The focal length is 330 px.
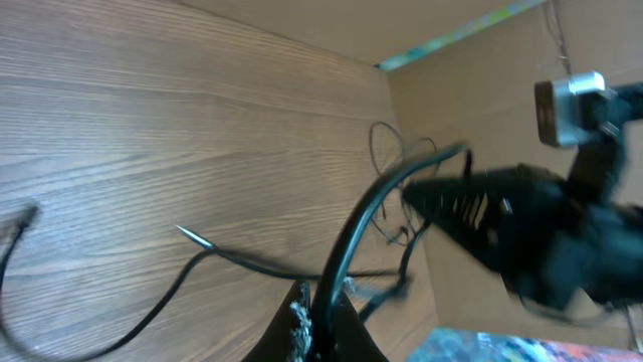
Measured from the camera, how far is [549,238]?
18.5 cm

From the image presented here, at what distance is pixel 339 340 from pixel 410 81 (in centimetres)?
103.2

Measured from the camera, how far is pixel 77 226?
1.254 feet

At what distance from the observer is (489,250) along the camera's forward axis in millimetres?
206

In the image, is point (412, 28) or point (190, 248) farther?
point (412, 28)

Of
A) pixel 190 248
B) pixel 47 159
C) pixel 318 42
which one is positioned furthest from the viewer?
pixel 318 42

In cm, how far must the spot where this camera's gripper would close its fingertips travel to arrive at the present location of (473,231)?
15.8

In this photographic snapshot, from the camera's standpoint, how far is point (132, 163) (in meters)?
0.440

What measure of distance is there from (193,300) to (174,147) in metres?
0.225

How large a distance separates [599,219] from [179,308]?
46.9 cm

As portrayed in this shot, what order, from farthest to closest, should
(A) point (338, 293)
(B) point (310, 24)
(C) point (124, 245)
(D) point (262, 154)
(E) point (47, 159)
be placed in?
(B) point (310, 24) → (D) point (262, 154) → (C) point (124, 245) → (E) point (47, 159) → (A) point (338, 293)

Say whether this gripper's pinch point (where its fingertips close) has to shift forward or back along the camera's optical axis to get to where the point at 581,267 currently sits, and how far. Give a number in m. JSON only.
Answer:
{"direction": "forward", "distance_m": 0.077}

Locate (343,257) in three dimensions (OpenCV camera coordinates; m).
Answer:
(0.006, 0.021, 0.088)

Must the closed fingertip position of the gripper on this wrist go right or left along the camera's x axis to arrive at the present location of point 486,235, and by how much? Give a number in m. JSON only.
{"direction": "right", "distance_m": 0.107}

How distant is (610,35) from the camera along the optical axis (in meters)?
0.694

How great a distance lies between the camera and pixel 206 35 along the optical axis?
56.7 cm

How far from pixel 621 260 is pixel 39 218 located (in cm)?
51.1

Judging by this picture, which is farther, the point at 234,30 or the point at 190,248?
the point at 234,30

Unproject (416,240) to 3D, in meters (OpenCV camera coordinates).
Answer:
(0.273, 0.173, 0.949)

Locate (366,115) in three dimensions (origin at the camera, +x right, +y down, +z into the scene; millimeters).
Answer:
(120, -183, 904)

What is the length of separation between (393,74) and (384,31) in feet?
0.839

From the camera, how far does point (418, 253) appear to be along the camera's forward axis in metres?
0.973

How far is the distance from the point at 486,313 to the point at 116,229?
92.5 centimetres

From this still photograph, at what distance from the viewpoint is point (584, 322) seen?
0.760 metres

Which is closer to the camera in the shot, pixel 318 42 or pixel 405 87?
pixel 318 42

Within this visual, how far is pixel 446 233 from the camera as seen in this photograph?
0.720ft

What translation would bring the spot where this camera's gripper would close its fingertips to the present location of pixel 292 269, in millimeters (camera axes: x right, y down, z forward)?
(-55, 132, 515)
